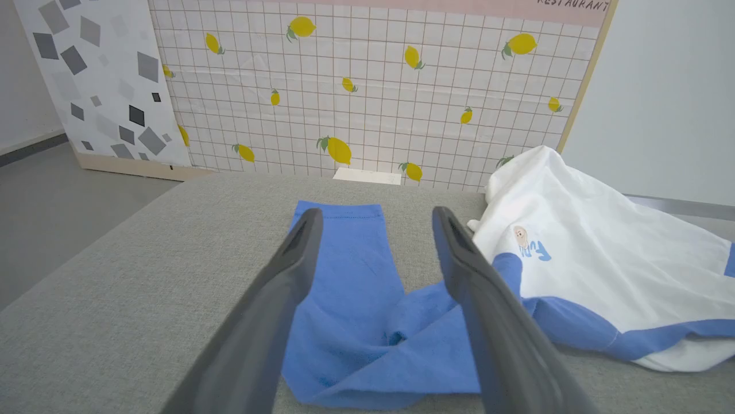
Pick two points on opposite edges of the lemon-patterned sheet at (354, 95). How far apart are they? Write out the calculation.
Physical span ≈ 125.5 cm
Edges: (171, 95), (576, 95)
Apparent span = 576 - 171 = 405 px
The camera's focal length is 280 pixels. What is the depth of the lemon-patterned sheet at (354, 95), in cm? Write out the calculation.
Distance from the camera = focal length · physical span / apparent span = 280 · 125.5 / 405 = 86.8 cm
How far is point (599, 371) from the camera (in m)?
0.191
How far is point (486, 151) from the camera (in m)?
0.885
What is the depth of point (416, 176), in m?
0.964
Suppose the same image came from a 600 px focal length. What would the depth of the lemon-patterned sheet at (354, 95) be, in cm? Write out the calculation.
Distance from the camera = focal length · physical span / apparent span = 600 · 125.5 / 405 = 185.9 cm
